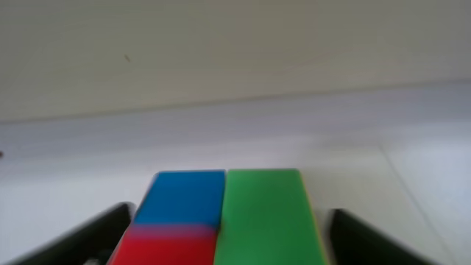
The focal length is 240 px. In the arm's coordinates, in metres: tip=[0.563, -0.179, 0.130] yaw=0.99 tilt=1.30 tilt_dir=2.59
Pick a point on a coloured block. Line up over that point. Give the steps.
Coloured block: pixel (221, 214)
Where the gripper would land: (234, 208)
Error right in the image ≈ -0.003 m
Error up in the image ≈ -0.012 m
Image right, in the arm's axes = (cos(yaw), sin(yaw)) = (cos(0.99), sin(0.99)) = (0.549, 0.836)
Image up, in the arm's axes = (-sin(yaw), cos(yaw)) = (-0.836, 0.549)
Move = error right · image right + error up · image up = -0.003 · (0.549, 0.836) + (-0.012) · (-0.836, 0.549) = (0.008, -0.009) m
Goal = tip + move = (0.563, -0.179) + (0.008, -0.009) = (0.571, -0.188) m
Length of the move = √(0.008² + (-0.009)²) = 0.012 m
Lined up to begin with (within 0.02 m)? 0.012 < 0.02, so yes
